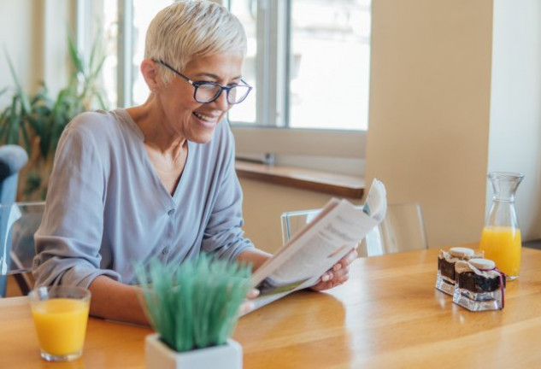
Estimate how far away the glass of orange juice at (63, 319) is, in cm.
91.7
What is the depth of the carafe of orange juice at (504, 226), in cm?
148.0
